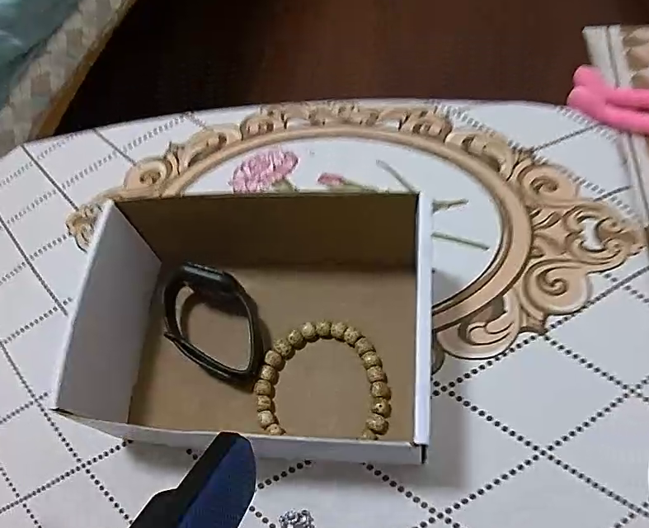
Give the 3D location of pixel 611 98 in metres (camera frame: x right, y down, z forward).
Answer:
(0.395, -0.247, 0.616)

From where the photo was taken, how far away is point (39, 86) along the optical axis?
1.706 ft

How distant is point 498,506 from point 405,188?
0.20 metres

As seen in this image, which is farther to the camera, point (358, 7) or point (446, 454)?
point (358, 7)

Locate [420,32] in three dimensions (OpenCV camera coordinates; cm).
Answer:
(20.0, -55.0, 110.5)

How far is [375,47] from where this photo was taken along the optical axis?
1.09 metres

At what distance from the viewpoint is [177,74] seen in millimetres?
1151

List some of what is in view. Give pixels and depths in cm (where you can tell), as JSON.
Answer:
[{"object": "black band", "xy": [213, 326]}, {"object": "box", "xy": [262, 445]}, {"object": "tabletop", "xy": [538, 437], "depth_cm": 23.6}, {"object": "bead bracelet", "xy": [324, 375]}]

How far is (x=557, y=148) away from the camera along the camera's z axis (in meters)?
0.33

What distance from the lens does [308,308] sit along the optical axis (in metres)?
0.29

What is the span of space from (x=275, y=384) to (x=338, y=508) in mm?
75

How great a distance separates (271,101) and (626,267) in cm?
90.1

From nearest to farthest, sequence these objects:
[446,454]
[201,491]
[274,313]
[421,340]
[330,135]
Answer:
[201,491] → [421,340] → [446,454] → [274,313] → [330,135]

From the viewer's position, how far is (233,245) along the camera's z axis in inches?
11.65

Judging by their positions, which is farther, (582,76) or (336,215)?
(582,76)

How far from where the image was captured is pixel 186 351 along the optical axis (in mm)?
281

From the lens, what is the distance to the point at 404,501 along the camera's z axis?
0.23m

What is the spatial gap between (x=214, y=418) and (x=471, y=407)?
0.14 m
